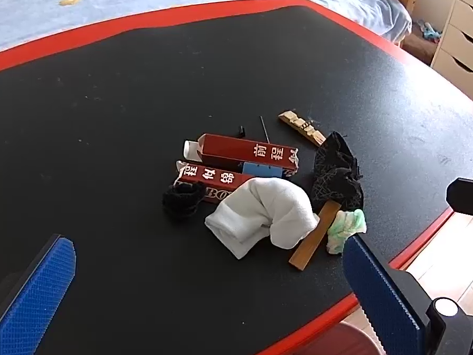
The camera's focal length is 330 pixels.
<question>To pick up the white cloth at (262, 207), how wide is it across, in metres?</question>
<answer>about 0.061m</answer>
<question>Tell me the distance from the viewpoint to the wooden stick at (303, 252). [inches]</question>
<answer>about 8.3in</answer>
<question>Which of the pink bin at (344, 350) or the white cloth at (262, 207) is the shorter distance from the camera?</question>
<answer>the white cloth</answer>
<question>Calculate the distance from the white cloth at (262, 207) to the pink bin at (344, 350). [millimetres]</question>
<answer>about 407mm</answer>
